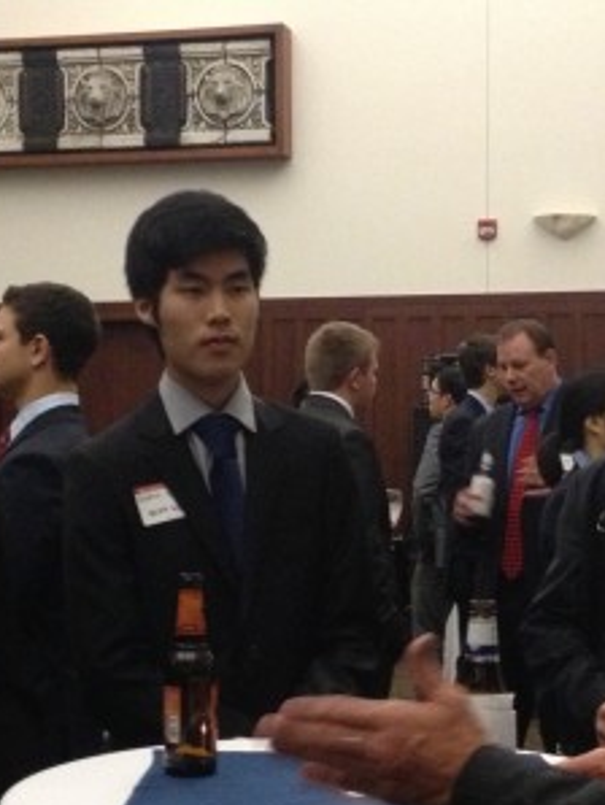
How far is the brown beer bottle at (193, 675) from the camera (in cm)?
259.6
